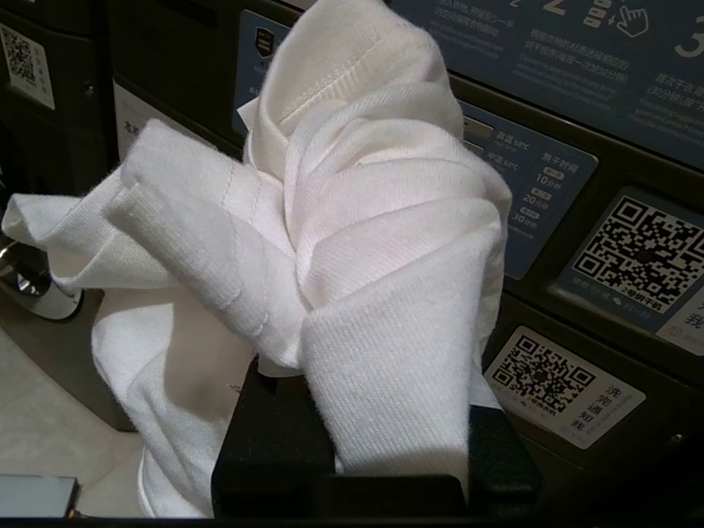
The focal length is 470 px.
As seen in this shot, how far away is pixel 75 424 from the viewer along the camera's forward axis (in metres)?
1.177

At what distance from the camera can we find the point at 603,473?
445 mm

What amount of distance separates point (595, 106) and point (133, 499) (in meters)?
1.228

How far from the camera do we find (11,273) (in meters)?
1.012

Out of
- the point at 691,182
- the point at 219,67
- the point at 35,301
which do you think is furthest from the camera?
the point at 35,301

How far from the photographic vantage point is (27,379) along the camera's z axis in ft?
4.057

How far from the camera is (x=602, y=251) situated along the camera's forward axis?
335mm

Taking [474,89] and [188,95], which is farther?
[188,95]

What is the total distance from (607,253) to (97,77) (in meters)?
0.614

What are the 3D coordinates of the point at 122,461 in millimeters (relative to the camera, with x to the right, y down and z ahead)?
(-581, 501, 1142)

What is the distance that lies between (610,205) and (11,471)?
4.435 ft

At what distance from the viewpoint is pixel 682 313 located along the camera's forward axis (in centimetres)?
33.2

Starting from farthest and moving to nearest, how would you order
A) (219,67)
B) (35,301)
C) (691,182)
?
(35,301) → (219,67) → (691,182)

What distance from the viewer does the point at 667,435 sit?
40.3cm

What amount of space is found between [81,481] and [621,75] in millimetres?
1307

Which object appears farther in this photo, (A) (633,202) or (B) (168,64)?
(B) (168,64)

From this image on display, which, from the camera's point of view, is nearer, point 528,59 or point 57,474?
point 528,59

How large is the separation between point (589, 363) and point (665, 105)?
7.78 inches

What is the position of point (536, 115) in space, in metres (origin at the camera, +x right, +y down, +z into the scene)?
(0.113, -0.092, 0.306)

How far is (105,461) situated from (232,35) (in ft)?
3.746

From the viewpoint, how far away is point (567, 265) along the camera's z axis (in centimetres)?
35.0

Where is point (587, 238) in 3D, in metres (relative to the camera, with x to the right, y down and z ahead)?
(0.157, -0.017, 0.334)

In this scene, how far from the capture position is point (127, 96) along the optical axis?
0.513 meters
